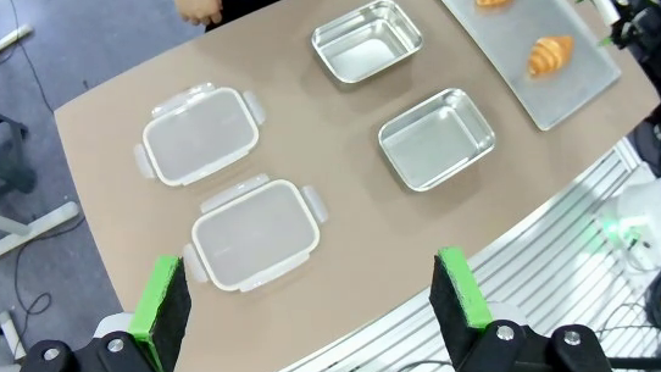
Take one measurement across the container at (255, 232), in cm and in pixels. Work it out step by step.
True size ≈ 16.3 cm
Opposite edges: (231, 188), (276, 277)
Size in pixels = √((276 - 231)² + (277 - 188)²) = 100 px
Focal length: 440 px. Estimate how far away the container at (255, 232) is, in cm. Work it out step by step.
Distance = focal length × true size / size in pixels = 440 × 16.3 / 100 = 71.7 cm
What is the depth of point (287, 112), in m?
0.77
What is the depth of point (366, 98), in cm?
78.4
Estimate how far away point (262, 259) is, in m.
0.68
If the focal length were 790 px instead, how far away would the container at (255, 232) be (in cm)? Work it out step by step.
Distance = focal length × true size / size in pixels = 790 × 16.3 / 100 = 128.8 cm
